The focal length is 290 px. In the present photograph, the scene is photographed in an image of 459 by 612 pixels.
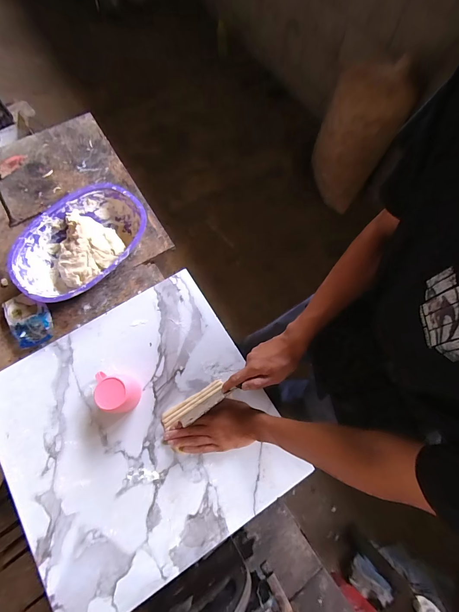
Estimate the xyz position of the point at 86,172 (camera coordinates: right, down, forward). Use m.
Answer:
(-0.389, -0.364, 0.787)

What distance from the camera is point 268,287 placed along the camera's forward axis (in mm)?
1592

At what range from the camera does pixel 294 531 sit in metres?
0.702

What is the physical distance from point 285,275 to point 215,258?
401 mm

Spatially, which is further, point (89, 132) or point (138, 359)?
point (89, 132)

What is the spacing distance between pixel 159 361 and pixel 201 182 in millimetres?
1454

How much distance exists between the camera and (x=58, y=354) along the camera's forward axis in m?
0.609

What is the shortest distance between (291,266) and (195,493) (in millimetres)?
1264

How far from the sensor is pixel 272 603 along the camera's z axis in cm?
46.9

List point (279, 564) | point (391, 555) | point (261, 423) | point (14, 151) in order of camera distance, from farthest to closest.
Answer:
1. point (391, 555)
2. point (14, 151)
3. point (279, 564)
4. point (261, 423)

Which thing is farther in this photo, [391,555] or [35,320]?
[391,555]

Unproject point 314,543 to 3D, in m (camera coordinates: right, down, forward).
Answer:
(0.345, 0.962, 1.168)

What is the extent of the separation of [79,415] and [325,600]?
690mm

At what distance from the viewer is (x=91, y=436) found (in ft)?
1.845

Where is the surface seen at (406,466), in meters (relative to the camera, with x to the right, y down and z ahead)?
(0.177, 0.162, 0.290)

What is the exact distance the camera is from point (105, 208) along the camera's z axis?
713mm

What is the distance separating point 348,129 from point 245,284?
0.878m

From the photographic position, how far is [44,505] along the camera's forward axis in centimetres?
52.5

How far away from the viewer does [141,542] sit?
20.01 inches

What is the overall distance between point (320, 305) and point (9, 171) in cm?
87.7

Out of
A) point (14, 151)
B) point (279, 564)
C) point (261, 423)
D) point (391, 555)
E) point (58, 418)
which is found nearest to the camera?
point (261, 423)

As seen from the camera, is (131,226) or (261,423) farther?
(131,226)

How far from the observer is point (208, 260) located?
1.585 meters
